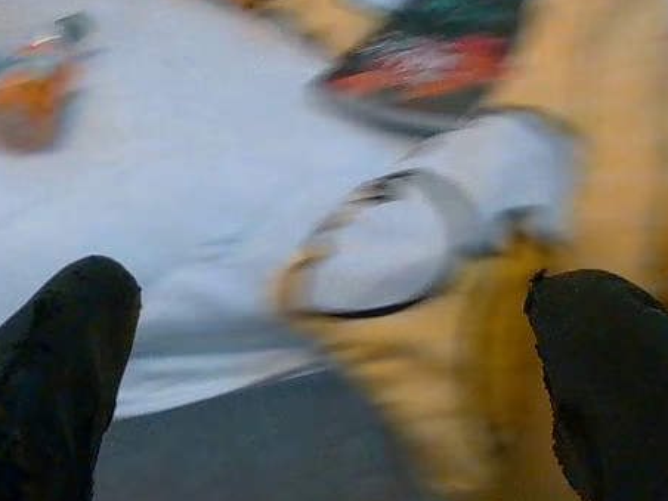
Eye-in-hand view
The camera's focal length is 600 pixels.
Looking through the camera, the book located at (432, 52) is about 440 millimeters away.
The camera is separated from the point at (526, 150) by 334 millimeters.
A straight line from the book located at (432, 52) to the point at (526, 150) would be 142 millimeters long.
